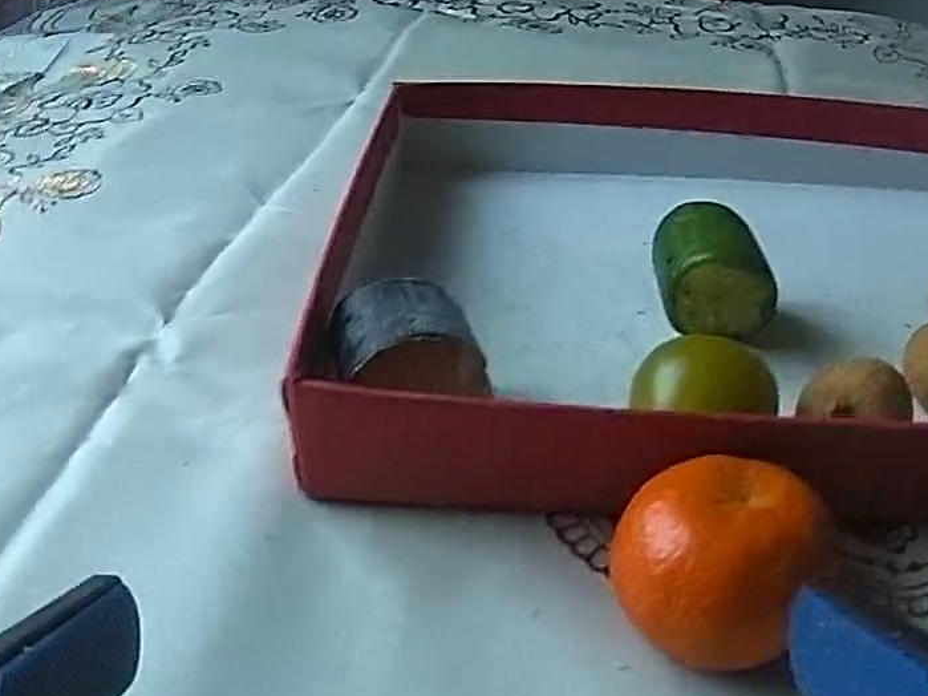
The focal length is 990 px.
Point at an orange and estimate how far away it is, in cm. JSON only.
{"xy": [718, 542], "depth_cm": 17.4}
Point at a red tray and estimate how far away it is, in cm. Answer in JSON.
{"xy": [527, 199], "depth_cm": 35.0}
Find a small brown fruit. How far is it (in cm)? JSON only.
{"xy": [851, 385], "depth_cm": 22.1}
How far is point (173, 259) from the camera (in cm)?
32.3
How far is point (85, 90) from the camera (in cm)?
47.5
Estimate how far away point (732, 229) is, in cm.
27.0
